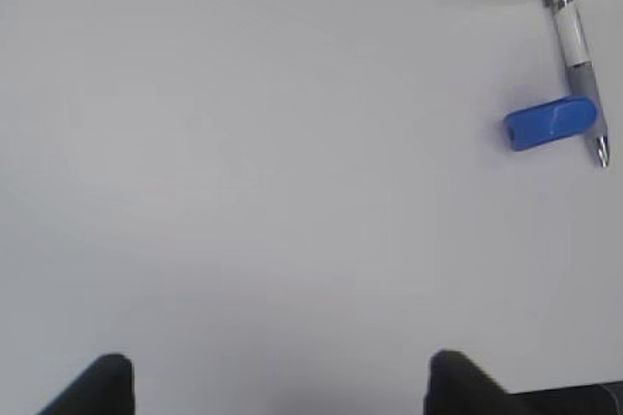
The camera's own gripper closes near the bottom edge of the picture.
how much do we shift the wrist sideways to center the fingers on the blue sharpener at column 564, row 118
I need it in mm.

That's 139 millimeters right.

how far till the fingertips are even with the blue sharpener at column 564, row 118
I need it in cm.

About 23.2 centimeters along the axis.

